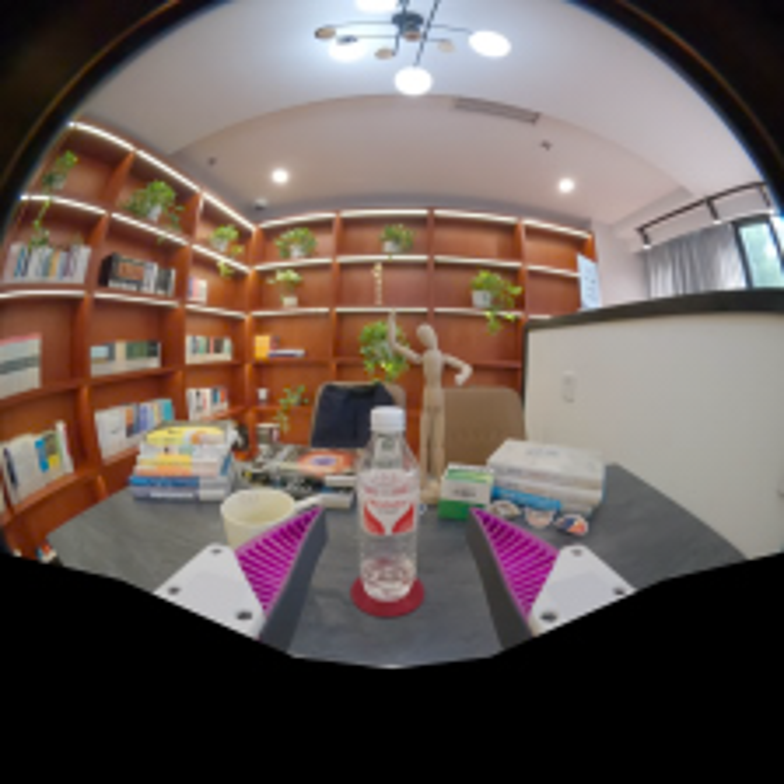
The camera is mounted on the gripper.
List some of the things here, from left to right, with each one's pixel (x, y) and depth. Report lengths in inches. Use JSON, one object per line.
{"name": "green potted plant", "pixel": [222, 239], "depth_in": 75.0}
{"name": "white mug", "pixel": [250, 512], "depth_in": 12.8}
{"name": "wooden bookshelf", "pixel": [264, 309], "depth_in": 96.4}
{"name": "green potted plant", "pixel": [285, 278], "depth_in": 91.9}
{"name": "green potted plant", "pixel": [295, 397], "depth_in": 99.9}
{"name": "green potted plant", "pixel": [299, 243], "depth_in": 89.5}
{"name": "red round coaster", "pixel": [376, 607], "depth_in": 11.1}
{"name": "green potted plant", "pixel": [383, 362], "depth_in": 93.0}
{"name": "clear plastic bottle", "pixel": [386, 474], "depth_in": 10.5}
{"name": "green potted plant", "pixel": [397, 239], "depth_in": 89.2}
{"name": "brown chair", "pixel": [397, 393], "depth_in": 47.4}
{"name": "wooden mannequin figure", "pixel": [432, 439], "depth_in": 22.7}
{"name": "green and white box", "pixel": [463, 488], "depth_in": 18.6}
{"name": "brown chair", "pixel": [477, 421], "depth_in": 46.7}
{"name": "green potted plant", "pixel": [491, 292], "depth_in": 87.8}
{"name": "book", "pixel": [516, 460], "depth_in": 21.5}

